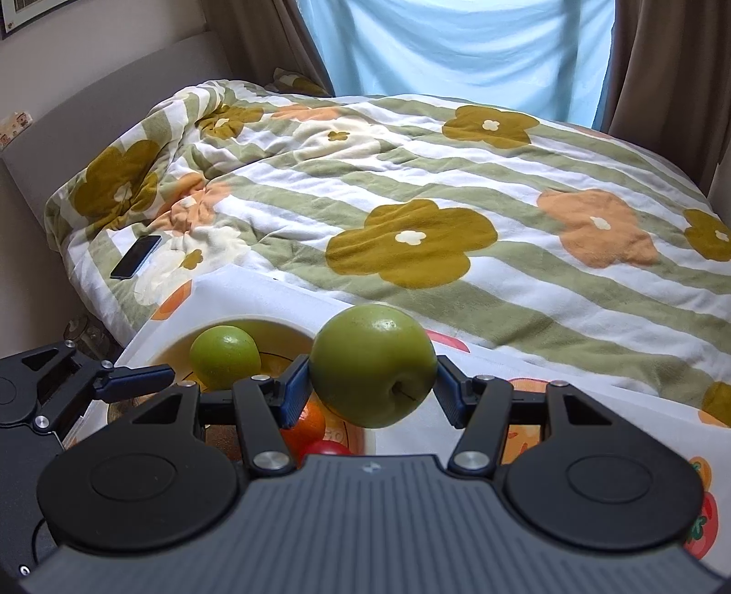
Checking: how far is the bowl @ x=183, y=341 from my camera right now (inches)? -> 9.4 inches
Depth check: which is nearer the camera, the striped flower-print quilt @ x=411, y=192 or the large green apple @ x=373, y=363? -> the large green apple
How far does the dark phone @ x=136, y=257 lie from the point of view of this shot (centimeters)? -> 65.5 centimeters
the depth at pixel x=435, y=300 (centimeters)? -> 48.7 centimeters
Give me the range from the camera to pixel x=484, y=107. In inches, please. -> 36.7 inches
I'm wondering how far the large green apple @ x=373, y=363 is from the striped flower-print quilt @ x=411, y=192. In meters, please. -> 0.638 meters
